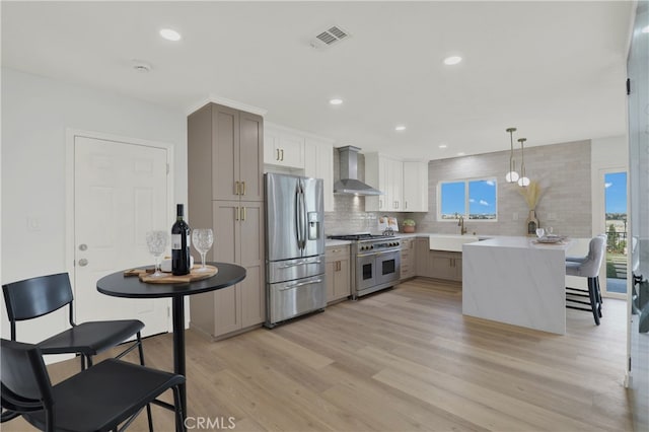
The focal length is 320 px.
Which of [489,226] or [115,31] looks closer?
[115,31]

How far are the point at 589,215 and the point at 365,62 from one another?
15.5 feet

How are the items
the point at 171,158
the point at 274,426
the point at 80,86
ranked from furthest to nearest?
the point at 171,158 → the point at 80,86 → the point at 274,426

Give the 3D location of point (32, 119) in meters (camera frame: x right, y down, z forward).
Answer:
(-2.44, -0.81, 2.64)

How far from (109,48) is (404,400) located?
3201 millimetres

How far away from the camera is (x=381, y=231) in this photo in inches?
245

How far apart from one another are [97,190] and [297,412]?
2650 mm

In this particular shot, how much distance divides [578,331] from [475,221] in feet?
10.0

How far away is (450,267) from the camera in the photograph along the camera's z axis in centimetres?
584

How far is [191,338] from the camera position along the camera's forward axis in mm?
3289

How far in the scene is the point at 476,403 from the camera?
2096mm

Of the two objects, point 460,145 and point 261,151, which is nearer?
point 261,151

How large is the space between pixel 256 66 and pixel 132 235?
208 centimetres

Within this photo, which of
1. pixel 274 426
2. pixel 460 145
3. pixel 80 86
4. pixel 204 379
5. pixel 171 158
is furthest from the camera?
pixel 460 145

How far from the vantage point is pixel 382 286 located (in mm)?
5172

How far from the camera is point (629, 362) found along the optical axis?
2.23 metres

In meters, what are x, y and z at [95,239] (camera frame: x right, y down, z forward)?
(-2.15, 0.22, 2.96)

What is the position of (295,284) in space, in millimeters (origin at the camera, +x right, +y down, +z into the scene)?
(-347, 823, 3787)

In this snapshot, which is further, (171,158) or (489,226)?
(489,226)

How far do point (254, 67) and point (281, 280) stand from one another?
2240 mm

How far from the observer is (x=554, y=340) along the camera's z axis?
314 centimetres

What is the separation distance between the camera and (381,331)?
3.45 m

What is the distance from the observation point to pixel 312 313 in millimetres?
4074
